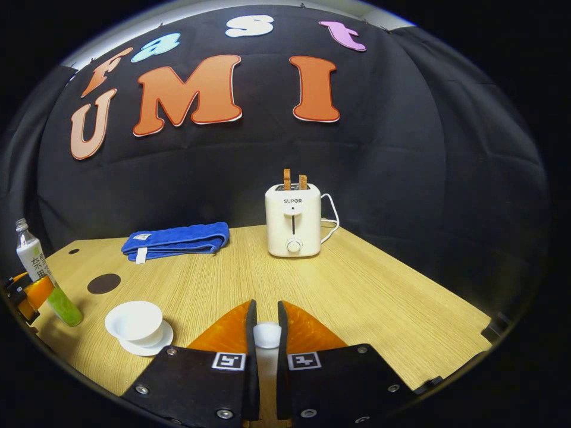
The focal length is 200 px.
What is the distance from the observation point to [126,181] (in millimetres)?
479

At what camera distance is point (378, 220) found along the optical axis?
0.64m

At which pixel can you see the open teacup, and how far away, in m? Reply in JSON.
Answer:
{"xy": [135, 320], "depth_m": 0.129}

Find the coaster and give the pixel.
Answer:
[103,284]

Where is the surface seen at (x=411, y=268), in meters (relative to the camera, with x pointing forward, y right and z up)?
(0.306, 0.256, -0.119)

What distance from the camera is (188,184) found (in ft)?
1.79

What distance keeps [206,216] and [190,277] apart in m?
0.31

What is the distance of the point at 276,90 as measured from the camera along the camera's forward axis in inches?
19.20

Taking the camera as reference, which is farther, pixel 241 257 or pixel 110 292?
pixel 241 257

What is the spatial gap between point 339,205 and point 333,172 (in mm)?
141

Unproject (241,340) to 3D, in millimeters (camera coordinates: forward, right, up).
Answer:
(81, -22, -78)

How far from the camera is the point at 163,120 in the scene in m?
0.45

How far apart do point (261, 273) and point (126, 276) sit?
1.043 feet

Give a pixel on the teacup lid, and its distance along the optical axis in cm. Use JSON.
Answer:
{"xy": [267, 335], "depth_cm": 9.4}

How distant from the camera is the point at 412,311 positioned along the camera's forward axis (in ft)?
0.64

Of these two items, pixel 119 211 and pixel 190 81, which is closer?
pixel 190 81

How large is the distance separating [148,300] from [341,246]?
1.448 ft

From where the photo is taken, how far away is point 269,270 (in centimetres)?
36.9

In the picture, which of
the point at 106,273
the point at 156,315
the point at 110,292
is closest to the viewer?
the point at 156,315

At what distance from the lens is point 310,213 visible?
385mm
